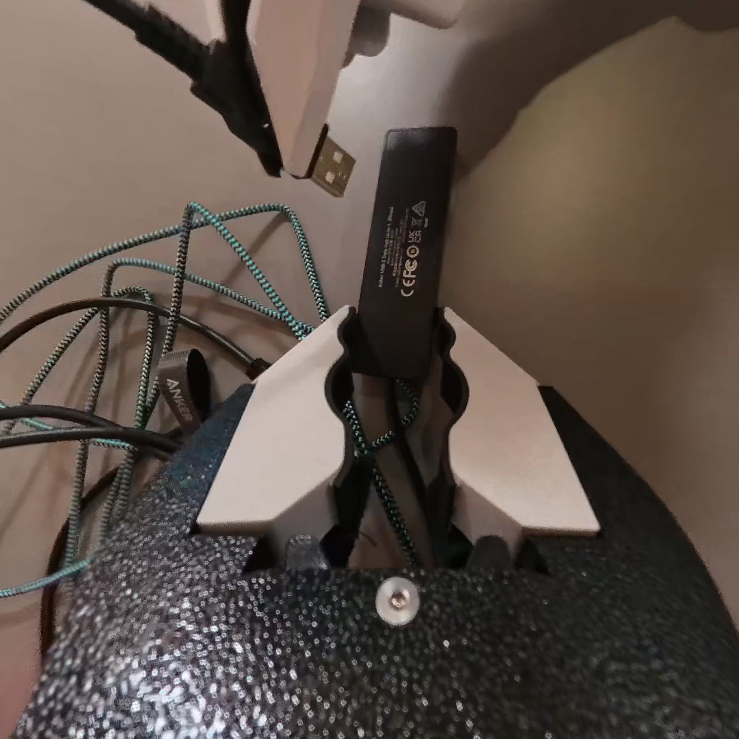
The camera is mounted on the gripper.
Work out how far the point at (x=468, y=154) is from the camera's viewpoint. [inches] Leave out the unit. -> 6.0
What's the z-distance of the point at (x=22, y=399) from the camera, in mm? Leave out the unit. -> 198
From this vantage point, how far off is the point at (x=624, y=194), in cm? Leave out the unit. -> 13.5
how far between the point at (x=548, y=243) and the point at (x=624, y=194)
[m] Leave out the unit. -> 0.034
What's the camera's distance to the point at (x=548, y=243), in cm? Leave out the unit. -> 14.2
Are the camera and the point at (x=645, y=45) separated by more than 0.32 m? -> No
